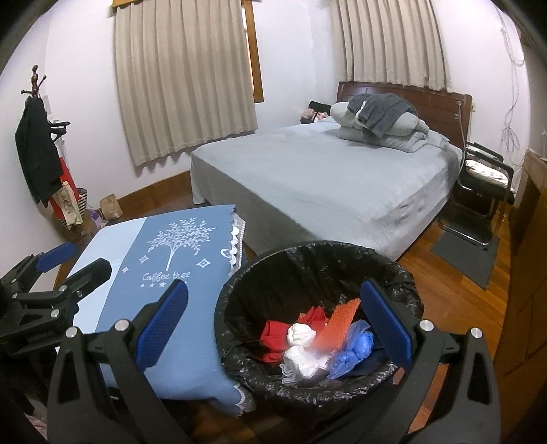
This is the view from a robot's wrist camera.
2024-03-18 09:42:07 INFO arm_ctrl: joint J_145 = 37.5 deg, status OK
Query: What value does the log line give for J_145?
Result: The log line gives J_145 as 37.5 deg.
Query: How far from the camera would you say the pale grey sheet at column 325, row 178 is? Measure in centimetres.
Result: around 87.6 cm
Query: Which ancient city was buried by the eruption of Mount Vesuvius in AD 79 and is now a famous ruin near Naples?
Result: Pompeii was buried by the eruption of Mount Vesuvius in AD 79.
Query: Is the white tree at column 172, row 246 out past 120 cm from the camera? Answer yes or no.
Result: no
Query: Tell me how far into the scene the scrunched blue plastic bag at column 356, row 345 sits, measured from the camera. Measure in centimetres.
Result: around 29.6 cm
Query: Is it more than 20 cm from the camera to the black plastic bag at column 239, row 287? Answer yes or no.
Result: yes
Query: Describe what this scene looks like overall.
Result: This is a bedroom with white walls, pale curtains and a wooden floor, with a large bed towards the back. In front stand a blue ironing-board-like surface and a round container lined with black plastic, holding a few colourful crumpled items. Black gripper arms with blue pads reach in from the lower edges.
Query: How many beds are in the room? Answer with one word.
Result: One
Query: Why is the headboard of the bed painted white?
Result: The headboard isn't white; it's dark brown.
